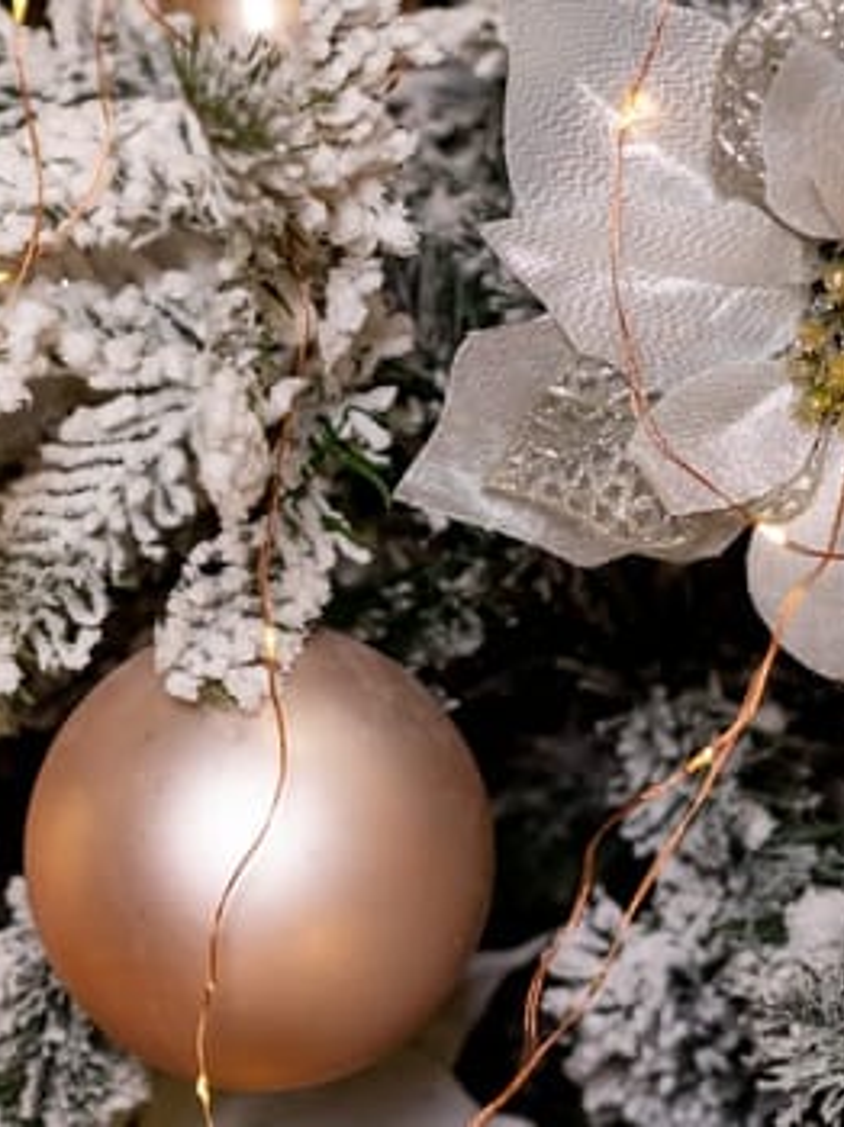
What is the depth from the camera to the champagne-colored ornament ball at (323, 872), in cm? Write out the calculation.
Edges: (22, 861), (495, 861)
Physical size across the view ~ 7.9 cm
Size in pixels = 495 - 22 = 473 px
Focal length ~ 2820 px
Depth = focal length * physical size / size in pixels = 2820 * 7.9 / 473 = 47.1 cm
